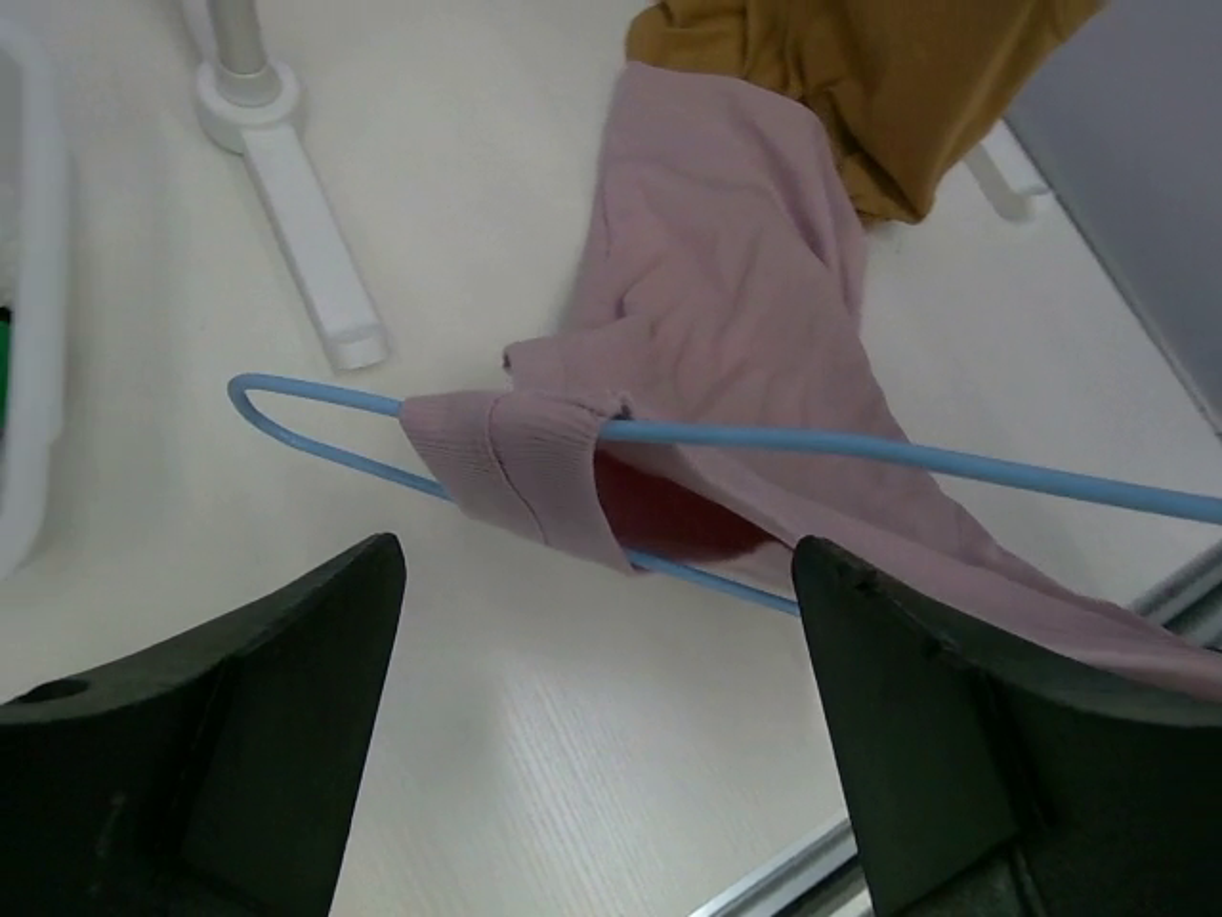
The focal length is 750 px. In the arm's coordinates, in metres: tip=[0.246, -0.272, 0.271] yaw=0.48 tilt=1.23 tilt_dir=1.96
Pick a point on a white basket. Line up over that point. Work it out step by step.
White basket: pixel (31, 132)
Spot straight below the gripper: (483, 671)
Offset right in the image ≈ -0.212 m
Offset up in the image ≈ 0.202 m
Image right, in the arm's axes = (cos(yaw), sin(yaw)) = (cos(0.48), sin(0.48)) = (0.887, 0.462)
Image up, in the arm's axes = (-sin(yaw), cos(yaw)) = (-0.462, 0.887)
Move = offset right × image right + offset up × image up = -0.212 × (0.887, 0.462) + 0.202 × (-0.462, 0.887) = (-0.281, 0.081) m
Target = tip + move = (0.246, -0.272) + (-0.281, 0.081) = (-0.035, -0.191) m
Length of the move = √((-0.281)² + 0.081²) = 0.292 m
Lined up before the move (within 0.02 m)? 0.292 ≥ 0.02, so no
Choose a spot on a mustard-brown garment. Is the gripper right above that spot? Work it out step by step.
Mustard-brown garment: pixel (909, 81)
Spot straight below the gripper: (483, 671)
Offset right in the image ≈ 0.219 m
Offset up in the image ≈ 0.343 m
Image right, in the arm's axes = (cos(yaw), sin(yaw)) = (cos(0.48), sin(0.48)) = (0.887, 0.462)
Image up, in the arm's axes = (-sin(yaw), cos(yaw)) = (-0.462, 0.887)
Move = offset right × image right + offset up × image up = 0.219 × (0.887, 0.462) + 0.343 × (-0.462, 0.887) = (0.036, 0.405) m
Target = tip + move = (0.246, -0.272) + (0.036, 0.405) = (0.282, 0.133) m
Length of the move = √(0.036² + 0.405²) = 0.407 m
Lined up (within 0.02 m)? 0.407 ≥ 0.02, so no
